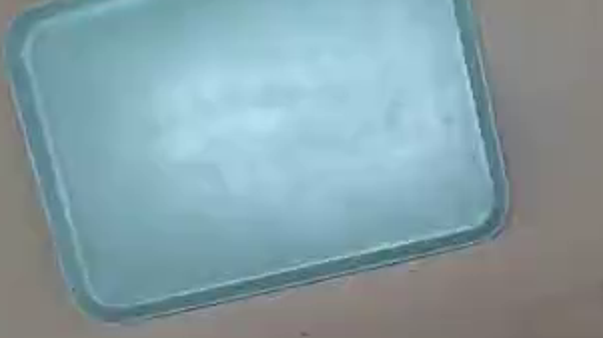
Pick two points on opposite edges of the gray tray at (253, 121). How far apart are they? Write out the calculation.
Real span ≈ 35.4 cm
Opposite edges: (37, 174), (482, 63)
Span in pixels = sqrt((482 - 37)^2 + (174 - 63)^2) = 459 px
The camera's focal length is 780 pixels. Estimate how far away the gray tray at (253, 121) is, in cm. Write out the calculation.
Depth = focal length * real span / span in pixels = 780 * 35.4 / 459 = 60.2 cm
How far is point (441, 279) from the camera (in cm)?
59.8
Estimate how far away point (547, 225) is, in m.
0.59
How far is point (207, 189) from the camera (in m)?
0.60
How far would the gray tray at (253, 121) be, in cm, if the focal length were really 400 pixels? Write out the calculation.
Depth = focal length * real span / span in pixels = 400 * 35.4 / 459 = 30.8 cm
